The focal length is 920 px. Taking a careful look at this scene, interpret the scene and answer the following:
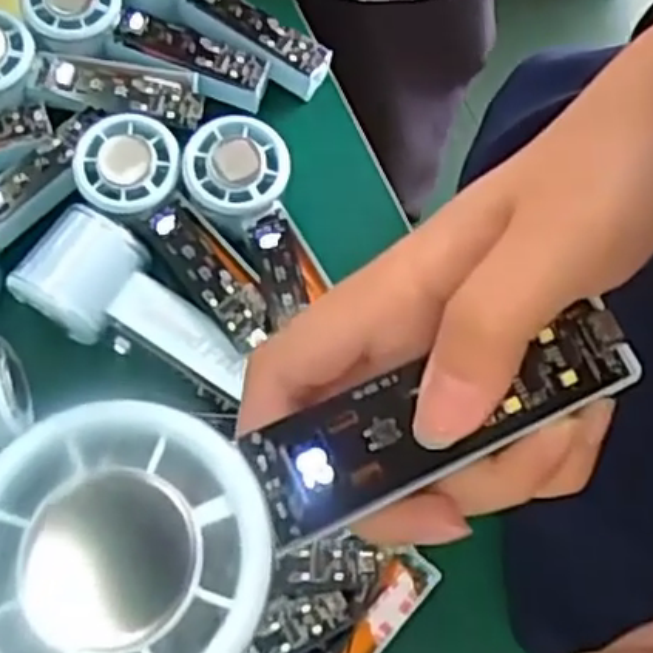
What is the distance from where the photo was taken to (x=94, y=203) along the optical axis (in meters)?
0.50

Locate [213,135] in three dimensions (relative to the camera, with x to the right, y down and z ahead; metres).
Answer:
(-0.062, -0.106, 0.502)

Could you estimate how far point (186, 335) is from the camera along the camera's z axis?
507mm

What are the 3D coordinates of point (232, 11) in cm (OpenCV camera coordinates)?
(-5.8, -19.3, 54.9)

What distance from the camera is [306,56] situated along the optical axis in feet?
1.81

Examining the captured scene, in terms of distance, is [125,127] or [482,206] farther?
[125,127]

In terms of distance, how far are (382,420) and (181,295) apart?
1.048ft

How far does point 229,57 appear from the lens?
54.2cm

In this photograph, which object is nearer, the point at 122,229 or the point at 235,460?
the point at 235,460

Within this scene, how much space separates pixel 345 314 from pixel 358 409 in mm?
25

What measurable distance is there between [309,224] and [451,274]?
1.155 ft

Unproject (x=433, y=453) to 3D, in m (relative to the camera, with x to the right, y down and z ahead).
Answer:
(0.023, 0.026, 0.203)

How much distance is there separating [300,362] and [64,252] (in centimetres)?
29.4

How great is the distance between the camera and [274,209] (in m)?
0.51

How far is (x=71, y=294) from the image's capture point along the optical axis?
0.48 m

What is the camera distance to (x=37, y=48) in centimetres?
53.2

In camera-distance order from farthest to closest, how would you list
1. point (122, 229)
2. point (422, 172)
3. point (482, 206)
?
point (422, 172), point (122, 229), point (482, 206)

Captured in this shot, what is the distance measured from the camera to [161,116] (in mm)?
530

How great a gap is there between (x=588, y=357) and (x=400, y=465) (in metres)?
0.06

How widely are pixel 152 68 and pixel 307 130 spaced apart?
103 mm

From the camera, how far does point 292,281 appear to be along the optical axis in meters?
0.51

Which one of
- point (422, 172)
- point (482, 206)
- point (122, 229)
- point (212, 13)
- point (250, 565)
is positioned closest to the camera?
point (250, 565)

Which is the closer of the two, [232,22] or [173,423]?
[173,423]
